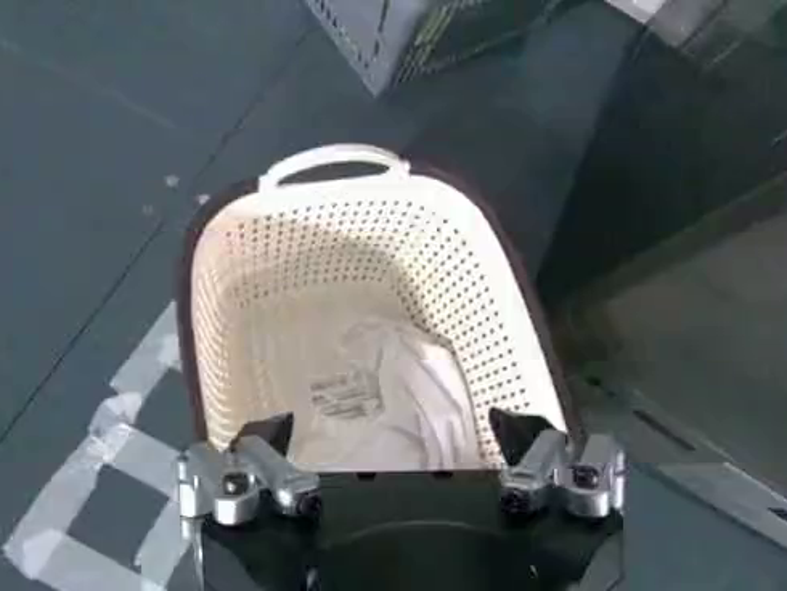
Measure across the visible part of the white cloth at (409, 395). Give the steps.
True span ≈ 18.3 cm
Endpoints: (313, 395), (468, 395)
Span in pixels = 468 - 313 = 155 px
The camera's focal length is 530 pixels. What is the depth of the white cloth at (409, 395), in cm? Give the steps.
Distance = focal length × true span / span in pixels = 530 × 18.3 / 155 = 62.6 cm
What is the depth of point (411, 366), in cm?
63.7
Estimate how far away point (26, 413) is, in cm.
58.8
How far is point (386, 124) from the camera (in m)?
0.853
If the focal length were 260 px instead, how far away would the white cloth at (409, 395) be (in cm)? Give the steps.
Distance = focal length × true span / span in pixels = 260 × 18.3 / 155 = 30.7 cm
